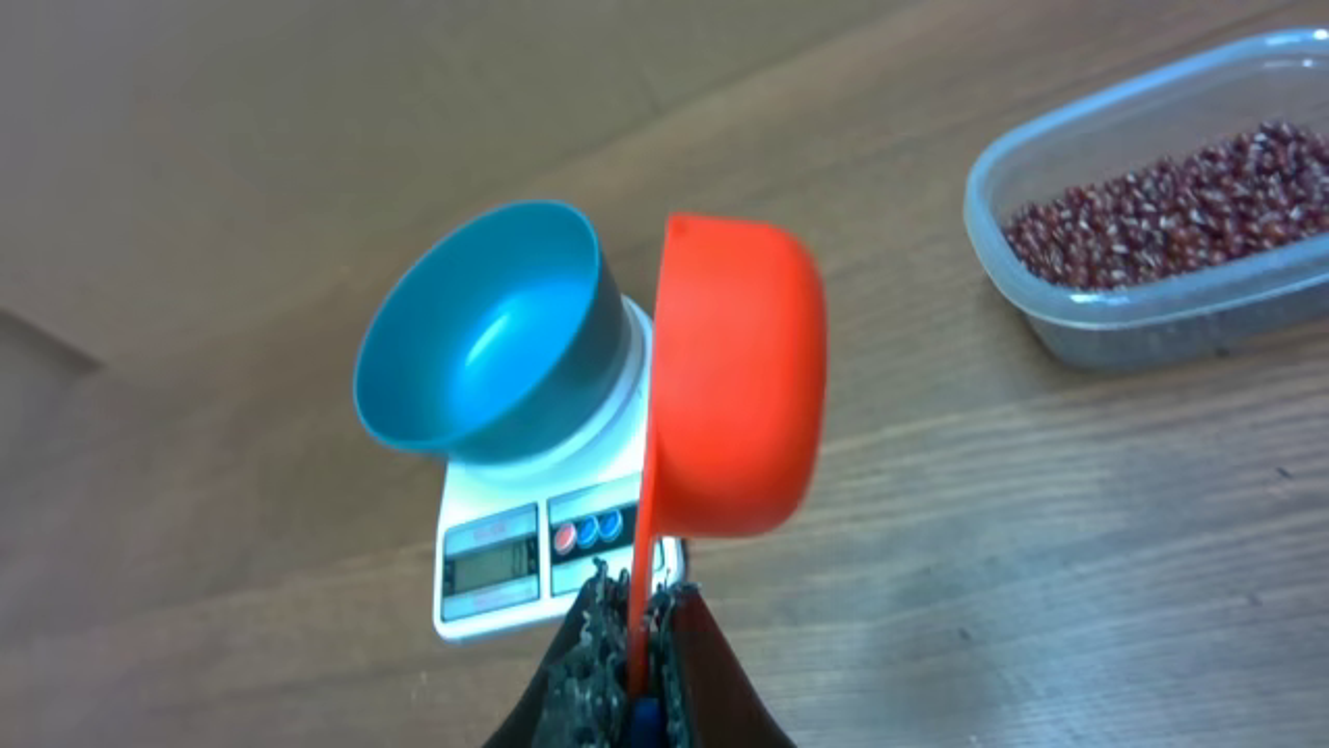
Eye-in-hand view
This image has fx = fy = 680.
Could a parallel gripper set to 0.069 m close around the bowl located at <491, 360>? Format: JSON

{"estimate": false}

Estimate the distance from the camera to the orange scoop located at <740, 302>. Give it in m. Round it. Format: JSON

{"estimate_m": 0.09}

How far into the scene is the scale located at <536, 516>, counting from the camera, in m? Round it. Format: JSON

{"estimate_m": 0.38}

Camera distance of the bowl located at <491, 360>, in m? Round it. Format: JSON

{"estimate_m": 0.45}

